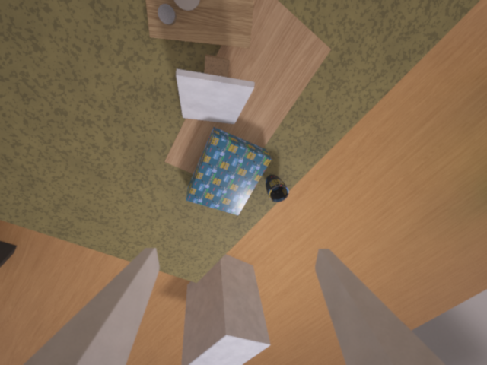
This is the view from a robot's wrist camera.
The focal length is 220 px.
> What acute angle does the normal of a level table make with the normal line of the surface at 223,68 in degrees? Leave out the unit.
0
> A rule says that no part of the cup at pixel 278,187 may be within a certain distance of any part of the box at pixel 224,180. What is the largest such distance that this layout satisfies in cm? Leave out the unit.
3.8
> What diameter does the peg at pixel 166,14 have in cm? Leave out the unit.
3.0
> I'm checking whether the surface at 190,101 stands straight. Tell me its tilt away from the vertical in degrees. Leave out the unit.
35
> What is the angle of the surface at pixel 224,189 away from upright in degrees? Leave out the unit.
90
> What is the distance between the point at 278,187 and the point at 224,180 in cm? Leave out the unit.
17.9
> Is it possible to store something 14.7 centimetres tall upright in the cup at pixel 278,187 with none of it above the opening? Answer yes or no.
No
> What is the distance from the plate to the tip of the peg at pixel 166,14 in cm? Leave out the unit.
2.8
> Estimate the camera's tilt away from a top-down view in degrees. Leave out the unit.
33
